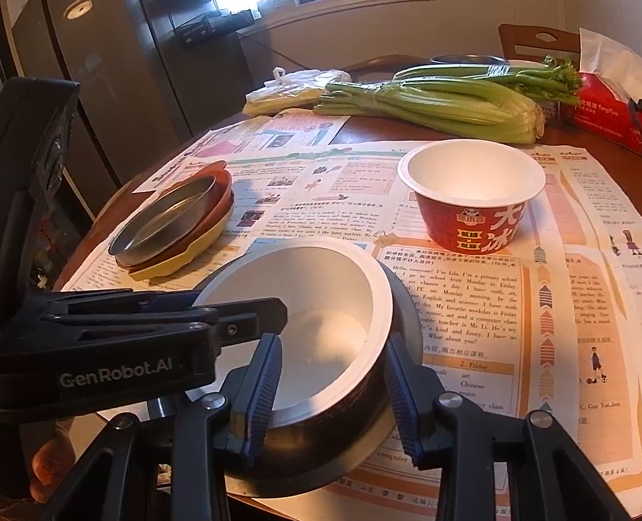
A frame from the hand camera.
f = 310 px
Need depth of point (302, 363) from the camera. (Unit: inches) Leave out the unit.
6.4
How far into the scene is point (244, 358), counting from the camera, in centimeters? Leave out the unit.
16.3
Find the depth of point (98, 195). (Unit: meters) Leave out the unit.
1.268
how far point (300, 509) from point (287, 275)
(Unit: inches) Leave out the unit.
5.0
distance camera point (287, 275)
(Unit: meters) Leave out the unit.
0.178
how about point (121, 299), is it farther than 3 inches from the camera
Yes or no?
Yes
